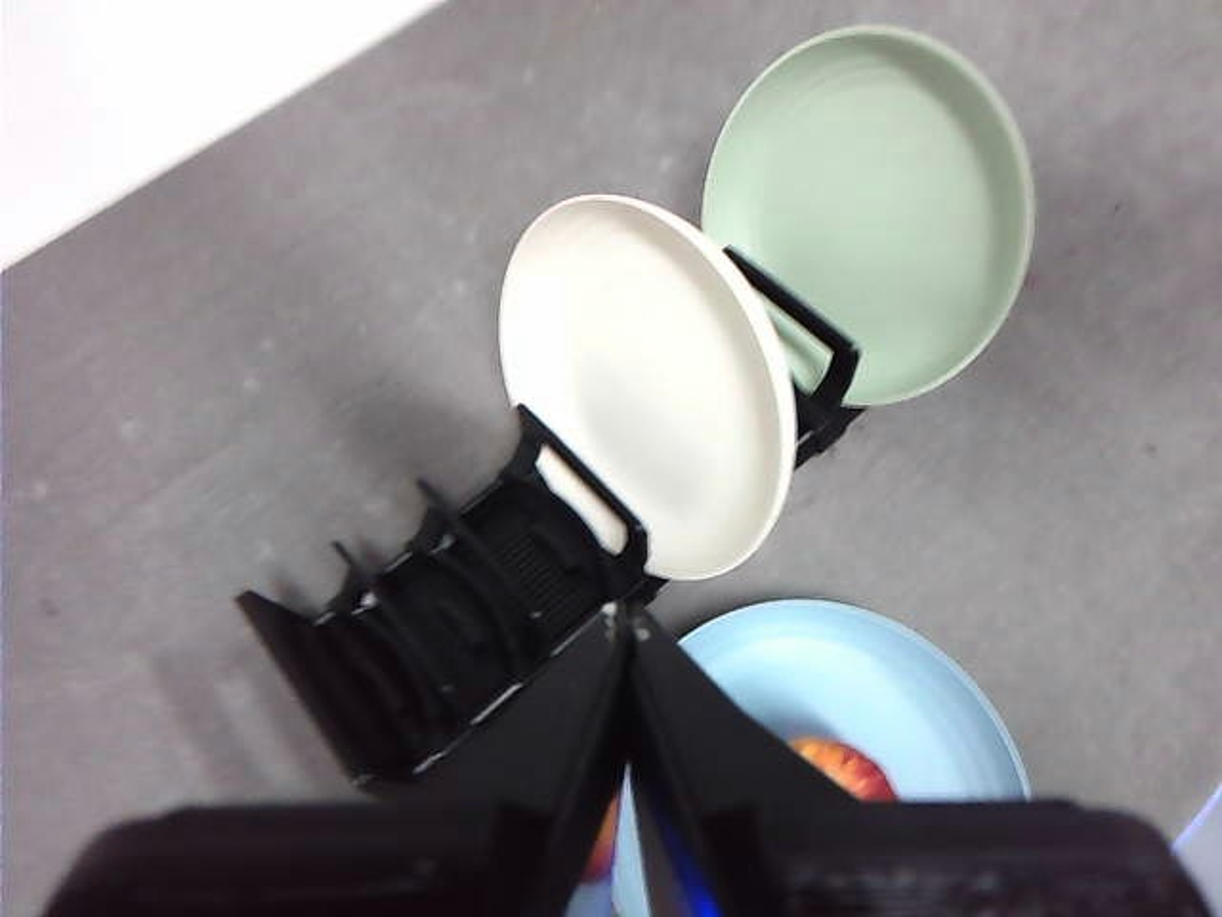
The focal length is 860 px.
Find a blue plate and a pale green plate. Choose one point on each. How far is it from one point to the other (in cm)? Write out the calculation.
Blue plate: at (833, 669), depth ≈ 45.7 cm
Pale green plate: at (871, 170), depth ≈ 47.8 cm
Difference across the image ≈ 27.0 cm
Depth difference = 47.8 - 45.7 = 2.1 cm
Straight-line distance = √(difference across the image² + depth difference²) = √(27.0² + 2.1²) = 27.1 cm
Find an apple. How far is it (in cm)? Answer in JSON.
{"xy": [842, 755], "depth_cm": 38.7}
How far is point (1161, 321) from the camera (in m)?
0.547
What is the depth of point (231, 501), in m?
0.550
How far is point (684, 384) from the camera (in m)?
0.439
